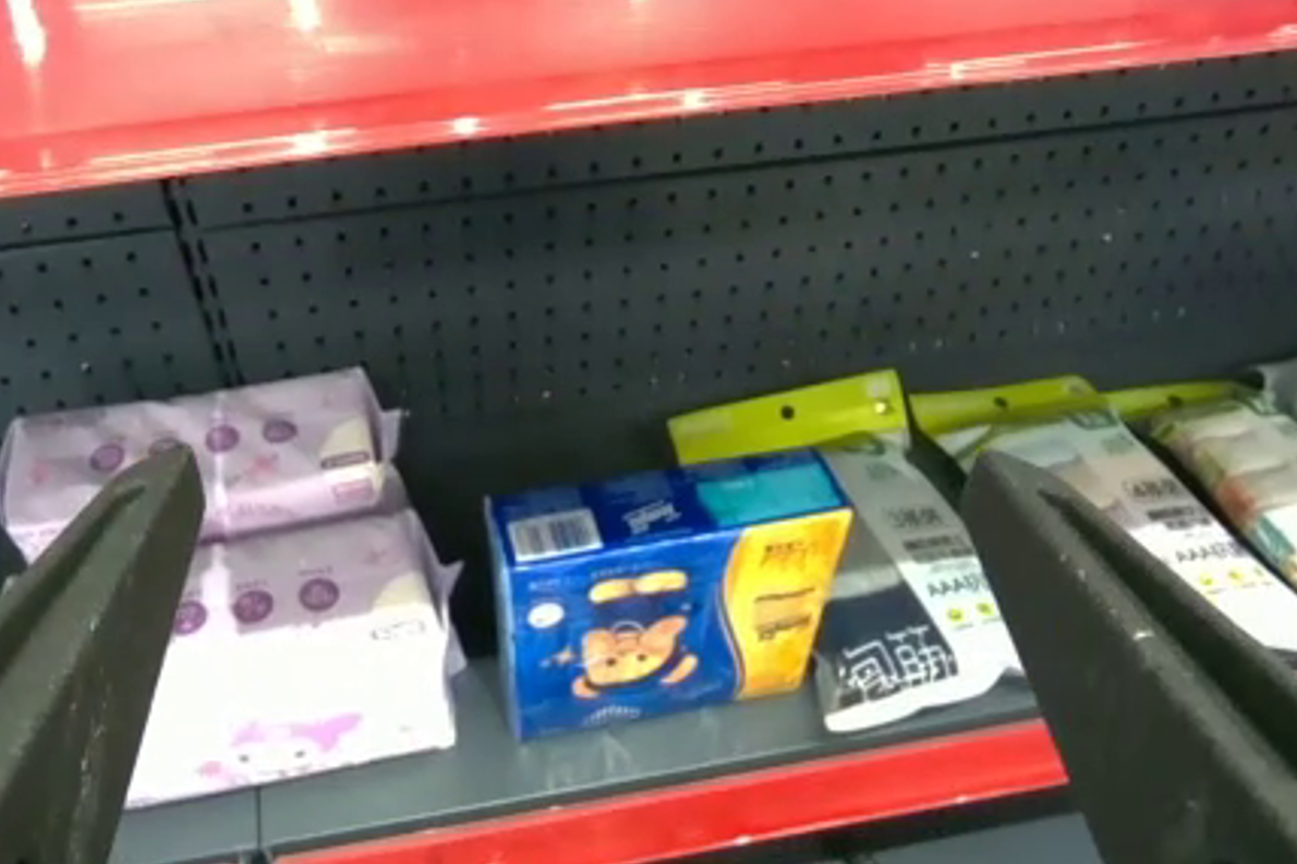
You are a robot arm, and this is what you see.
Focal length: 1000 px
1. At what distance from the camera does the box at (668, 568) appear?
0.449 metres
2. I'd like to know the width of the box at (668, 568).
0.161 metres
